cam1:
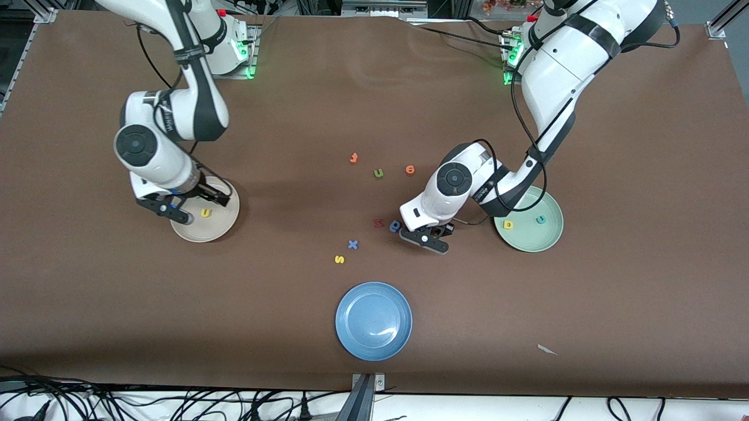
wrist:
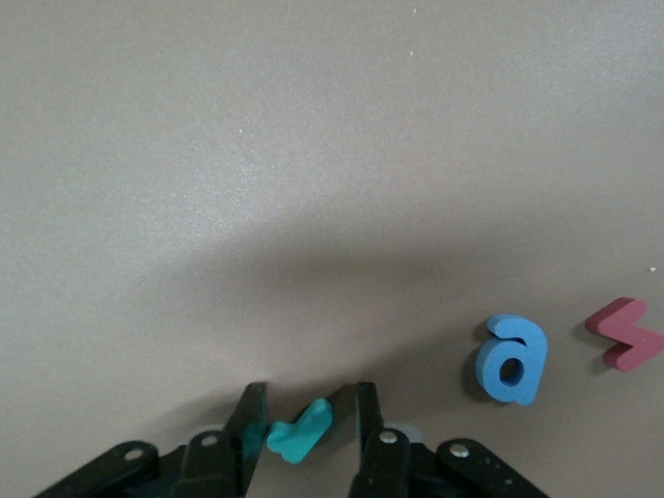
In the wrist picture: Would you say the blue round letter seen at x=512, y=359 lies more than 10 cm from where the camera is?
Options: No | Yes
Yes
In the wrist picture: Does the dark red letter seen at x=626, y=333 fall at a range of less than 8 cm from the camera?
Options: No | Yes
No
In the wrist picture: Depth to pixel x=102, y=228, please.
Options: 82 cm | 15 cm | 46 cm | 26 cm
15 cm
